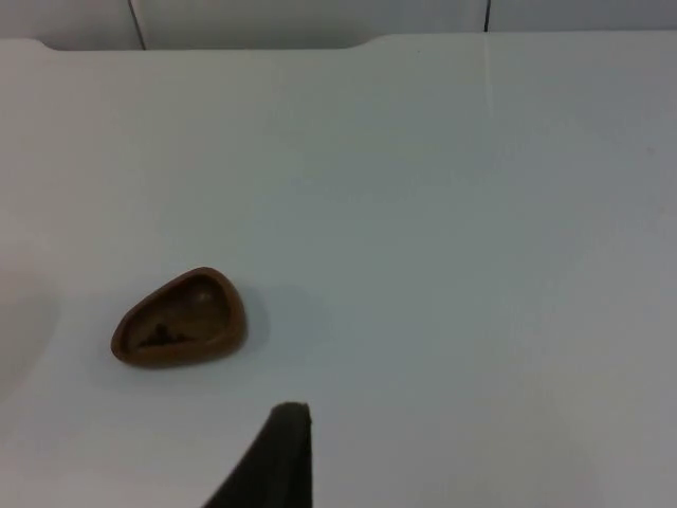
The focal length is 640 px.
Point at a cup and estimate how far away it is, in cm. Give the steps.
Location: (180, 318)
Opposite edges: (112, 337), (242, 304)
Apparent size = √((242 - 112)² + (337 - 304)²) = 134 px
Actual size ≈ 9.3 cm
Depth = focal length · actual size / apparent size = 640 · 9.3 / 134 = 44.4 cm
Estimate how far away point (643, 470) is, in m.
0.388
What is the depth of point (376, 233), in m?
0.530
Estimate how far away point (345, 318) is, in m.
0.476
